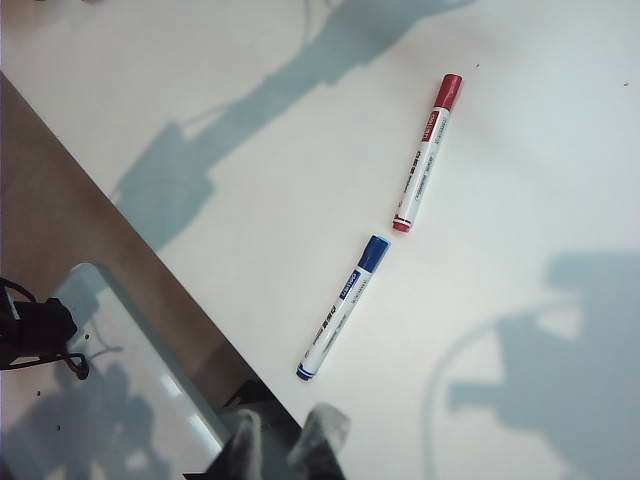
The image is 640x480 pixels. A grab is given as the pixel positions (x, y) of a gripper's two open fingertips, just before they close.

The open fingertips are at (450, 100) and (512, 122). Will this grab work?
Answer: No

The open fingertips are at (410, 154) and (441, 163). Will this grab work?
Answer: Yes

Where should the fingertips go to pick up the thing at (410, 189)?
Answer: [[408, 150], [447, 159]]

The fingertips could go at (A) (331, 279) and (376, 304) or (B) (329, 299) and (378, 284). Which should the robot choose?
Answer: A

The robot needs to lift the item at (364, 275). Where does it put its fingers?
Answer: [[327, 298], [359, 319]]

